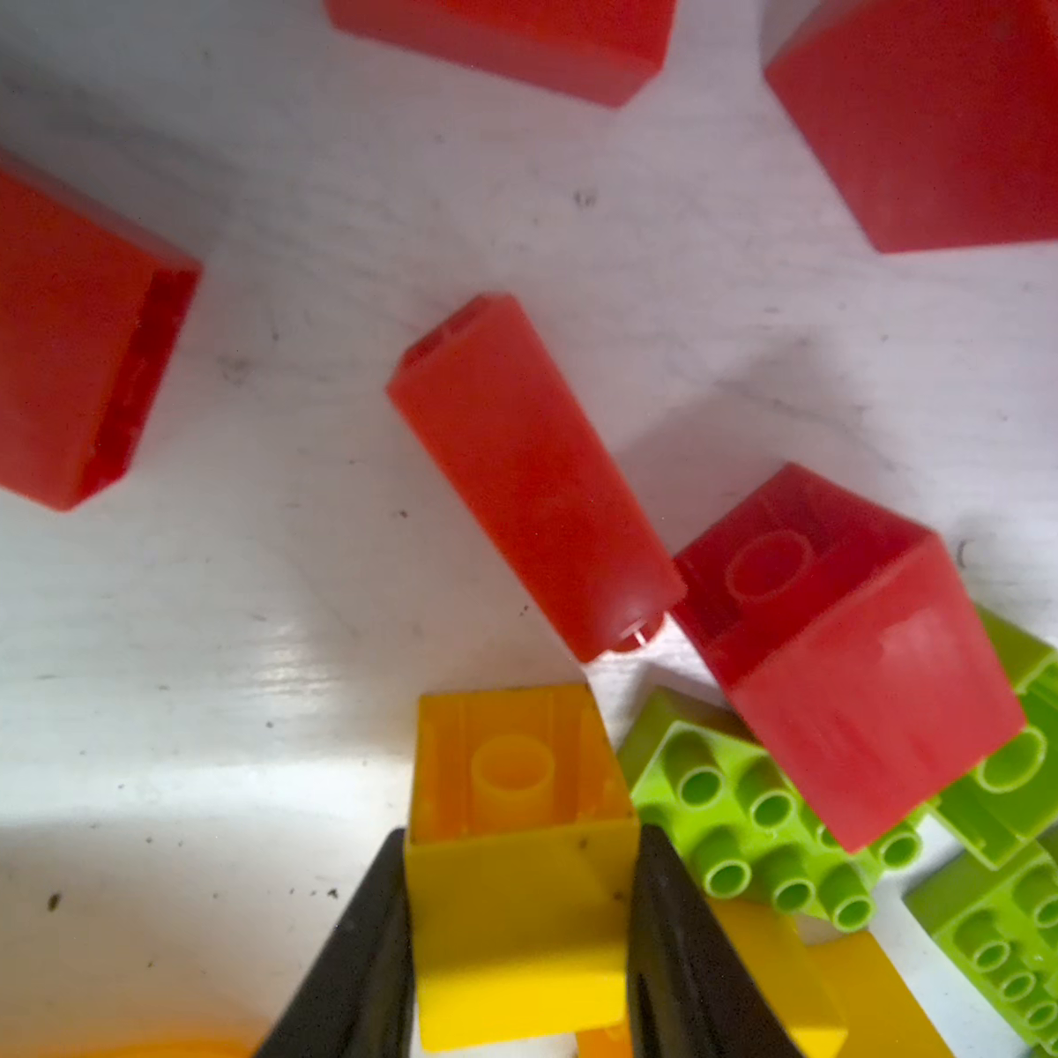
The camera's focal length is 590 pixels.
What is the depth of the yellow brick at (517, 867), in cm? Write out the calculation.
Physical size ≈ 3.1 cm
Endpoints: (406, 875), (635, 859)
Size in the image = sqrt((635 - 406)^2 + (875 - 859)^2) = 230 px
Distance = focal length * physical size / size in the image = 590 * 3.1 / 230 = 8.0 cm
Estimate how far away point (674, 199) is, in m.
0.085
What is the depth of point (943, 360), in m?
0.099
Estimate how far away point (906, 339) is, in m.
0.097
